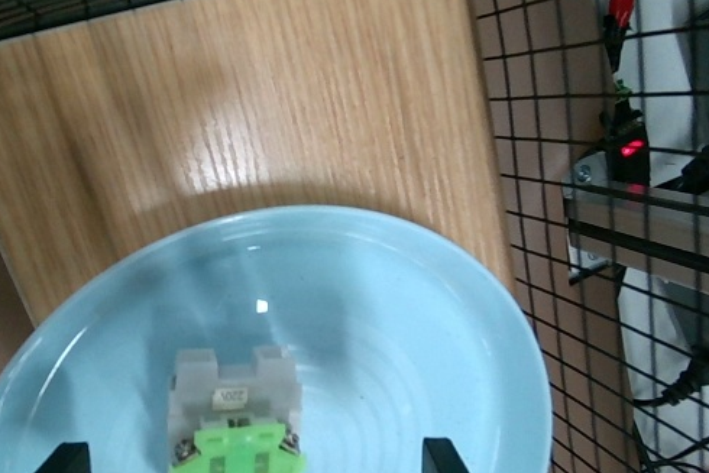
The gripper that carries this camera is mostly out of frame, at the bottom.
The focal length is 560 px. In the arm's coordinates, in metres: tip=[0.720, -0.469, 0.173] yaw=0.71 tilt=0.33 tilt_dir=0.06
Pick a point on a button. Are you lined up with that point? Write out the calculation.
Button: pixel (238, 459)
Going straight down, the gripper lands at: (260, 452)
Gap right in the picture ≈ -0.007 m
Gap up in the picture ≈ 0.004 m
Picture right, in the arm's axes = (cos(yaw), sin(yaw)) = (cos(0.71), sin(0.71)) = (0.758, 0.652)
Picture up, in the arm's axes = (-sin(yaw), cos(yaw)) = (-0.652, 0.758)
Move = gap right * picture right + gap up * picture up = -0.007 * (0.758, 0.652) + 0.004 * (-0.652, 0.758) = (-0.008, -0.002) m
Target = tip + move = (0.720, -0.469) + (-0.008, -0.002) = (0.712, -0.471) m
Distance to move = sqrt((-0.008)^2 + (-0.002)^2) = 0.008 m
Lined up (within 0.02 m)? 0.008 < 0.02, so yes
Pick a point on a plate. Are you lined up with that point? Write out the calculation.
Plate: pixel (408, 334)
Going straight down, the gripper lands at: (260, 452)
Gap right in the picture ≈ 0.056 m
Gap up in the picture ≈ 0.022 m
Picture right, in the arm's axes = (cos(yaw), sin(yaw)) = (cos(0.71), sin(0.71)) = (0.758, 0.652)
Picture up, in the arm's axes = (-sin(yaw), cos(yaw)) = (-0.652, 0.758)
Move = gap right * picture right + gap up * picture up = 0.056 * (0.758, 0.652) + 0.022 * (-0.652, 0.758) = (0.028, 0.053) m
Target = tip + move = (0.720, -0.469) + (0.028, 0.053) = (0.748, -0.416) m
Distance to move = sqrt(0.028^2 + 0.053^2) = 0.060 m
Lined up (within 0.02 m)? 0.060 >= 0.02, so no
